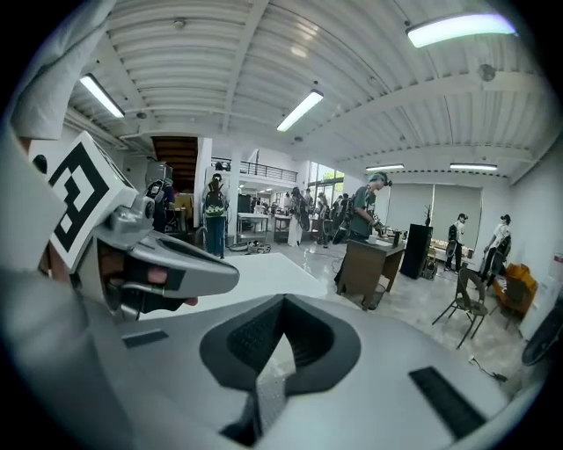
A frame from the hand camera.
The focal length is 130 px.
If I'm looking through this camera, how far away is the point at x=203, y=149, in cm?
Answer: 290.5 cm
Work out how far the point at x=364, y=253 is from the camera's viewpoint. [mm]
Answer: 1293 mm
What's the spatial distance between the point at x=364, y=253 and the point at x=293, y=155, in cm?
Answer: 334.7 cm
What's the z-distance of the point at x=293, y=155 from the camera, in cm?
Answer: 355.9 cm
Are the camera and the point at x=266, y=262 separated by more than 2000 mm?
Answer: No
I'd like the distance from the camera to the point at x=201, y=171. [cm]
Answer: 296.7 cm
